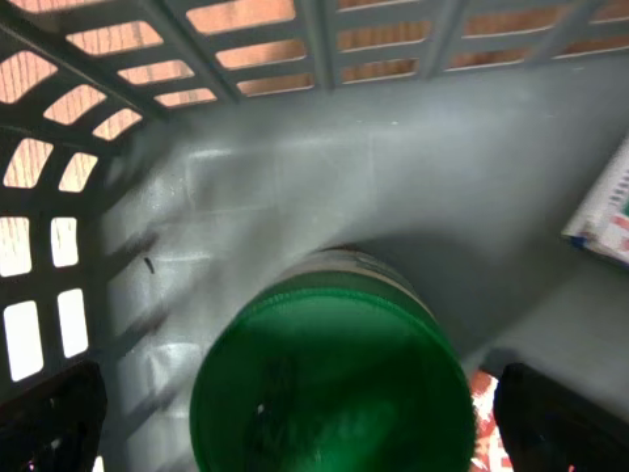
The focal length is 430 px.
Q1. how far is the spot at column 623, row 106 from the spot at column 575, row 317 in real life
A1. Roughly 8.2 centimetres

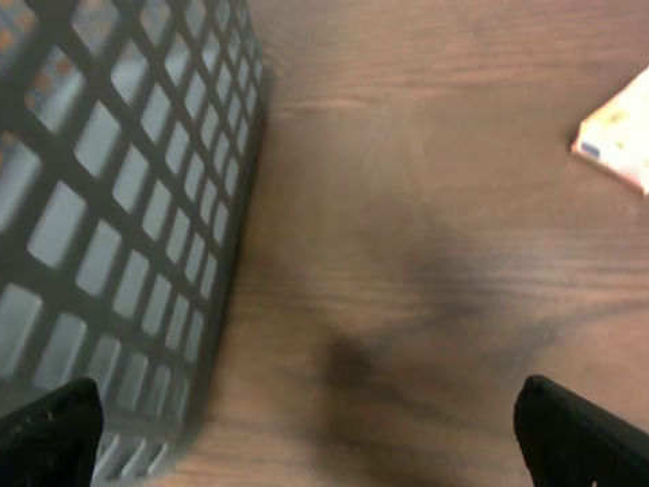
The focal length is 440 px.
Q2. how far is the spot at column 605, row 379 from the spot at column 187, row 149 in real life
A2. Roughly 24.0 centimetres

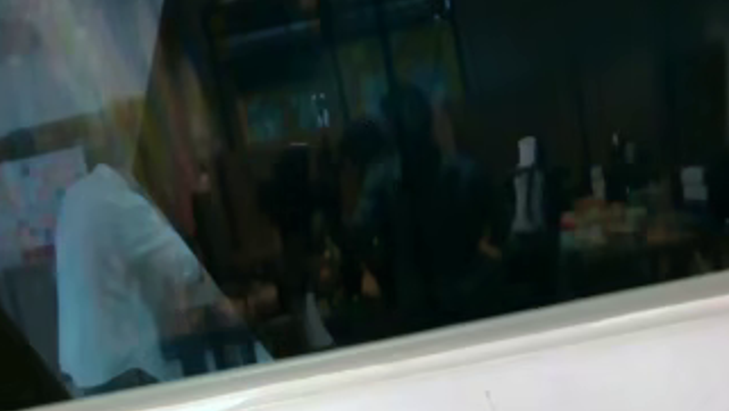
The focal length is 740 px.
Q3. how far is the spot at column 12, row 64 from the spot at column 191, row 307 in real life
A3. Roughly 28.2 centimetres

